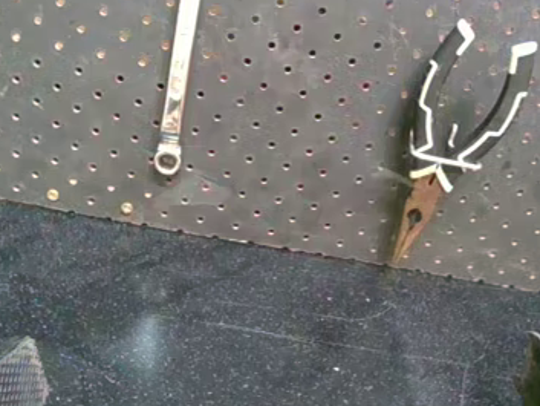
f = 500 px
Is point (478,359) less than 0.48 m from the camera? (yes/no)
Yes
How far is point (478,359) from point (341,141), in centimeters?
16.5 cm
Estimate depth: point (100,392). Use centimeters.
24.7 cm
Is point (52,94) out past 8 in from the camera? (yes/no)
Yes
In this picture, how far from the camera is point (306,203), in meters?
0.352 m
